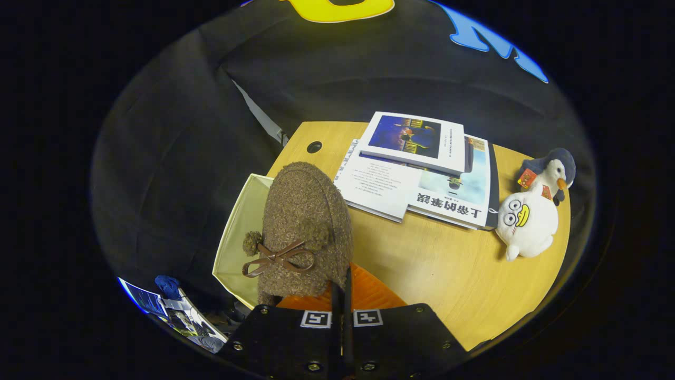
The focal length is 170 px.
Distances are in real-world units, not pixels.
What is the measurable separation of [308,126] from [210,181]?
1.853 ft

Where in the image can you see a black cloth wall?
(174, 158)

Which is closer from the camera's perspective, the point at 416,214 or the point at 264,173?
the point at 416,214

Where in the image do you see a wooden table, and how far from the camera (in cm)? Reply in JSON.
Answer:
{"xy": [432, 264], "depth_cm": 31.1}

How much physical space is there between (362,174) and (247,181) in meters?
0.26

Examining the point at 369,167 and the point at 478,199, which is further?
the point at 369,167

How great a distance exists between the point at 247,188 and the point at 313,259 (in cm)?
30.9

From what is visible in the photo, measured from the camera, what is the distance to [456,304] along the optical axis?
0.788 feet

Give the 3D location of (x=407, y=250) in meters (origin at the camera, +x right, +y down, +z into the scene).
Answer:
(0.142, 0.134, 0.345)

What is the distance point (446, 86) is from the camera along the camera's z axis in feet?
1.05

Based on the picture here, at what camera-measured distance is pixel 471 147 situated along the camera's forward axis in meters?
0.32

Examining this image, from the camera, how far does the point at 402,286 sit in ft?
1.01

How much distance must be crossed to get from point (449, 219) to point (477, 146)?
22.8 centimetres

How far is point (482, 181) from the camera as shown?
27.9cm

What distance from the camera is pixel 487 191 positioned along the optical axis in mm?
266

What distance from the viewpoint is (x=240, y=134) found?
718mm

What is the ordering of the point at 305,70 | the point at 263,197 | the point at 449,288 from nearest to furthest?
the point at 449,288 → the point at 263,197 → the point at 305,70

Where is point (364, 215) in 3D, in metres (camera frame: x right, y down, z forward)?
(0.053, 0.050, 0.414)

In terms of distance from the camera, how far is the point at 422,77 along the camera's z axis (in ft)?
1.11
